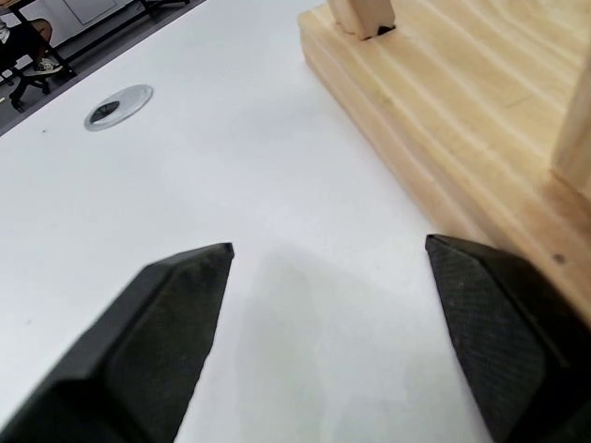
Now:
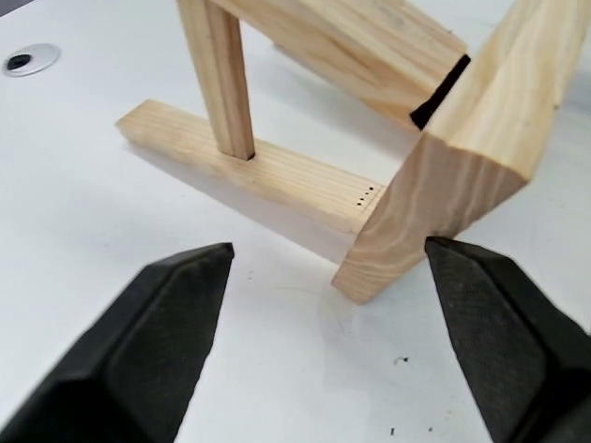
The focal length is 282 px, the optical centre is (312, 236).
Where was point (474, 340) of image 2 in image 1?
on the gripper
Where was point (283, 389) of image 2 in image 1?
out of view
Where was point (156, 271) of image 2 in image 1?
on the gripper
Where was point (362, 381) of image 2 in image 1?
out of view
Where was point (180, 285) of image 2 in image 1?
on the gripper
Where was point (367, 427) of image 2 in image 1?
out of view
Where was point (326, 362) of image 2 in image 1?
out of view
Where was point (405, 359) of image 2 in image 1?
out of view
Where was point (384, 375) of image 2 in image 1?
out of view
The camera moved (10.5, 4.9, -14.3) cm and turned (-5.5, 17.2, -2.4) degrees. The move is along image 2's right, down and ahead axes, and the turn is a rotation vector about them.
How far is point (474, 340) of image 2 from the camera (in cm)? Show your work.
In image 1: it moves with the camera, so can't triangulate
Estimated depth ≈ 7.0 cm
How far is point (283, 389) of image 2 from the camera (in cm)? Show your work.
In image 1: out of view, so can't triangulate
Estimated depth ≈ 16.4 cm
